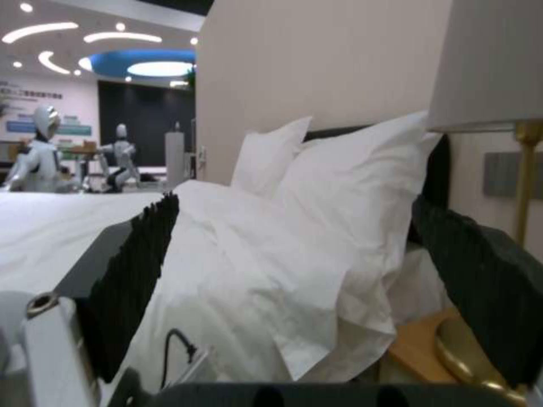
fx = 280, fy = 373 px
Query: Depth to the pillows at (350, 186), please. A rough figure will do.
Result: About 85 centimetres.
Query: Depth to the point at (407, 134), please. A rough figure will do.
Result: About 84 centimetres.
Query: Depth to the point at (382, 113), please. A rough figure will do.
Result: About 108 centimetres.
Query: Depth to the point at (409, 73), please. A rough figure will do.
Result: About 97 centimetres.
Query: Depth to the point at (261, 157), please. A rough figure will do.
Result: About 147 centimetres.
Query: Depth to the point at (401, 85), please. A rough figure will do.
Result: About 100 centimetres.
